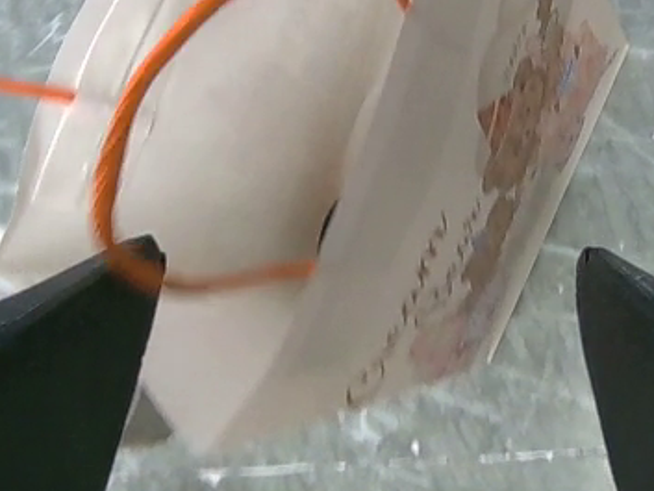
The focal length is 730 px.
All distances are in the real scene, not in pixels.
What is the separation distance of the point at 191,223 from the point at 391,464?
235mm

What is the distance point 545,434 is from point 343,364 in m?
0.239

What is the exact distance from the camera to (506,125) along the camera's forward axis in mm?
284

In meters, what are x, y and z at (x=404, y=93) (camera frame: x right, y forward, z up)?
(0.022, 0.204, 0.044)

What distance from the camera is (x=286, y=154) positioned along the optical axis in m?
0.369

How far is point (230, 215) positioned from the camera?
34.9 centimetres

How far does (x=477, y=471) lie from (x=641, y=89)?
250 millimetres

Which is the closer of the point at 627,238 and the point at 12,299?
the point at 12,299

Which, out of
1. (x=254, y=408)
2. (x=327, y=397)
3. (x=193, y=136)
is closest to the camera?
(x=254, y=408)

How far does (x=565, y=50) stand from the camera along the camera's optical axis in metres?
0.318

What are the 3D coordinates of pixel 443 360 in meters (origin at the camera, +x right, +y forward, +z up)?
(0.055, 0.342, -0.053)

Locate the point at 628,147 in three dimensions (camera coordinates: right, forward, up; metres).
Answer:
(0.178, 0.409, 0.057)

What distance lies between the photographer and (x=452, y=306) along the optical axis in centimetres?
31.2

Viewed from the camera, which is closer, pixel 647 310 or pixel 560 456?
pixel 647 310

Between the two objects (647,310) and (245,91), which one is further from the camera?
(245,91)

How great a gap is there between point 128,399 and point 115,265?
1.02 inches

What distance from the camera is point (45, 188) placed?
0.850 feet

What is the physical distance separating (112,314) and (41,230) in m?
0.139

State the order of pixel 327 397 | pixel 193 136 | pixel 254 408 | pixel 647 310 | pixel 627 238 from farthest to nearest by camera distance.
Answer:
pixel 627 238, pixel 193 136, pixel 327 397, pixel 254 408, pixel 647 310

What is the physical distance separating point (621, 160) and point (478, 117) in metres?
0.194

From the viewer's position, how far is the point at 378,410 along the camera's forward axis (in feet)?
1.586

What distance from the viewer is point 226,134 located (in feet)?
1.083

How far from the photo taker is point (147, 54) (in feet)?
0.889
